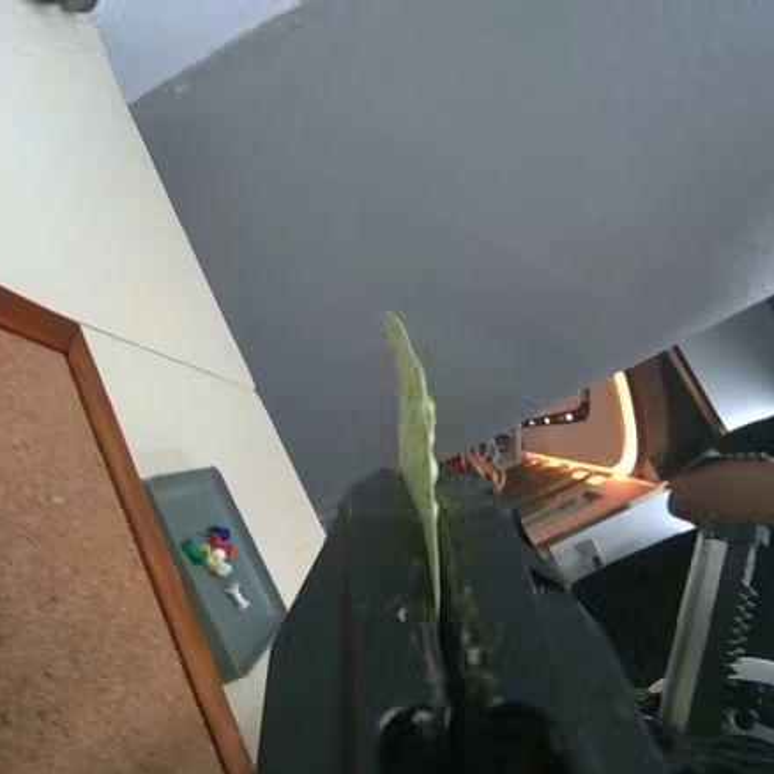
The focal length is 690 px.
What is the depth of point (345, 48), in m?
0.69
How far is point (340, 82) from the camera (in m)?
0.70
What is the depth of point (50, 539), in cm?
19.4
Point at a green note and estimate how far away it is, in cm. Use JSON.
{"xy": [419, 485], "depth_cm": 8.3}
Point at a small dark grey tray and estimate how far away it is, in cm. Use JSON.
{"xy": [193, 502], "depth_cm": 32.3}
